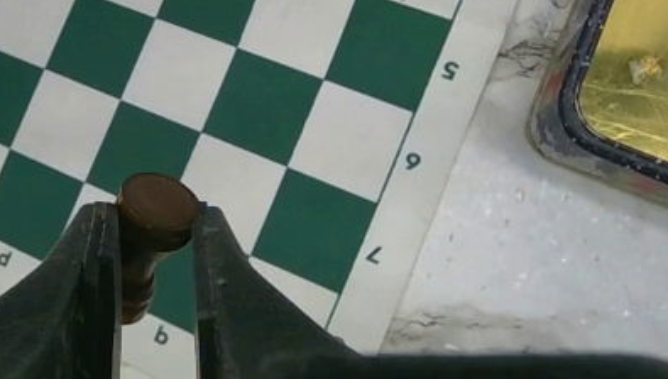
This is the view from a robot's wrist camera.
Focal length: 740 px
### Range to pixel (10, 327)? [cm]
The camera is 8.1 cm from pixel (10, 327).

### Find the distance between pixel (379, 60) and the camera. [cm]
Around 29.0 cm.

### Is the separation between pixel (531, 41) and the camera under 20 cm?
No

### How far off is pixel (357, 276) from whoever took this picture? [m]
0.287 m, roughly.

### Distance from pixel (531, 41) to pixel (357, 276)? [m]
Roughly 0.110 m.

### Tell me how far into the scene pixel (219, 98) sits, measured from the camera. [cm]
29.1 cm.

